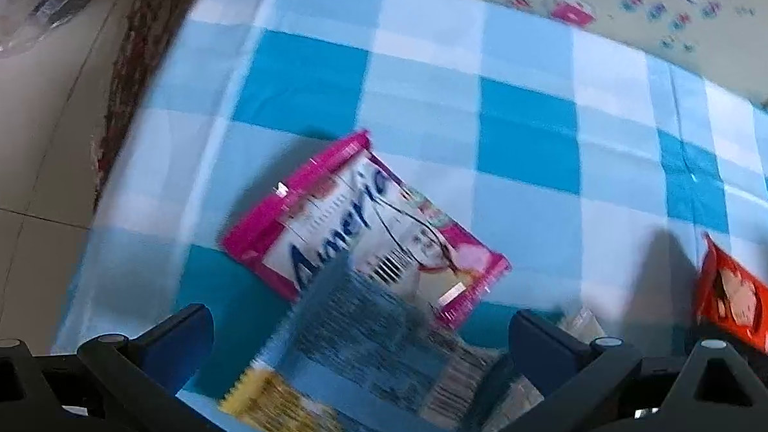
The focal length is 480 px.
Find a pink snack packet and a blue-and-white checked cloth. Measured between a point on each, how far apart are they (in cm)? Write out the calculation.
Pink snack packet: at (342, 201), depth: about 17.5 cm
Blue-and-white checked cloth: at (586, 157), depth: about 21.4 cm
Difference in the image plane: about 11.8 cm
Depth difference = 21.4 - 17.5 = 3.9 cm
Total distance = sqrt(difference in the image plane^2 + depth difference^2) = sqrt(11.8^2 + 3.9^2) = 12.4 cm
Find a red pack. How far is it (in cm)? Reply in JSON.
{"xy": [733, 300], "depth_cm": 16.5}
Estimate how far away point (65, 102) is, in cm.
48.2
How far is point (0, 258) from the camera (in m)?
0.41
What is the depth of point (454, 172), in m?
0.20
